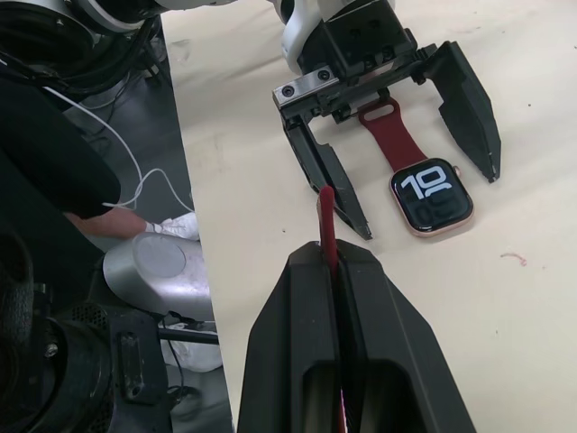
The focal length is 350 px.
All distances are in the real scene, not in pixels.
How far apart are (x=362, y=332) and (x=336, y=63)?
154mm

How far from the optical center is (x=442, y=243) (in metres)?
0.182

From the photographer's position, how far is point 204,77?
32.1cm

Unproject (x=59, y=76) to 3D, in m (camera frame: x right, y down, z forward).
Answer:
(-0.181, -0.112, 0.280)

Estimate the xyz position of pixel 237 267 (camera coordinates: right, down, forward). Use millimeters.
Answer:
(-30, 30, 212)

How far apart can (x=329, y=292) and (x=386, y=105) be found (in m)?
0.195

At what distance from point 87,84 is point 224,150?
0.138 metres

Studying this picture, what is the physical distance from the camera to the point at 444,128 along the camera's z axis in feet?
0.703

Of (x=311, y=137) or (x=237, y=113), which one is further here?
(x=237, y=113)

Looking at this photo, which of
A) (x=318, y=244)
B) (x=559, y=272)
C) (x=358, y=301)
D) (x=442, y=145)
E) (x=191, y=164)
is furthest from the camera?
(x=191, y=164)

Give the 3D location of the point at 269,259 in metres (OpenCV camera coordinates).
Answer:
(-0.011, 0.025, 0.206)

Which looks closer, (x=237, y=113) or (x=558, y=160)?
(x=558, y=160)

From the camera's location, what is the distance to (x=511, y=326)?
15.6cm

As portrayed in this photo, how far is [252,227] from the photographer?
22.1 centimetres

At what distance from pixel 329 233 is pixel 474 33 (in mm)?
246

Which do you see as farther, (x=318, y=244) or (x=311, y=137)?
(x=311, y=137)

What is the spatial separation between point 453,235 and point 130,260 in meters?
0.298

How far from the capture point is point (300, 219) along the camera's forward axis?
0.695 ft

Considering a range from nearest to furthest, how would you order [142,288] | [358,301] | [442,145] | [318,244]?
[358,301] → [318,244] → [442,145] → [142,288]

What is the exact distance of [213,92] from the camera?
0.306 metres

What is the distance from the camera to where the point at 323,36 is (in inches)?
7.11

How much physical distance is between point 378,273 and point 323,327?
1.9cm

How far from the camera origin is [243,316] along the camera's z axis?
0.196 m
